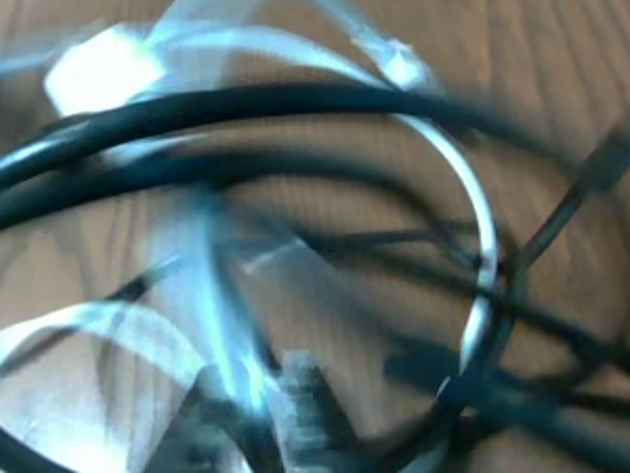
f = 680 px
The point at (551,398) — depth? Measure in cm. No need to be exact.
24cm.
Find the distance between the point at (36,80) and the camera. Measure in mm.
376mm.
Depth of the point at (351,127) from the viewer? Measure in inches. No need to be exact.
12in.
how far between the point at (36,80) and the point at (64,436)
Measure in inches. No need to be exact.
8in.
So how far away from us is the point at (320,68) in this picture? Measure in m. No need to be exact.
0.33m.
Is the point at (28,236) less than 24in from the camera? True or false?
True.
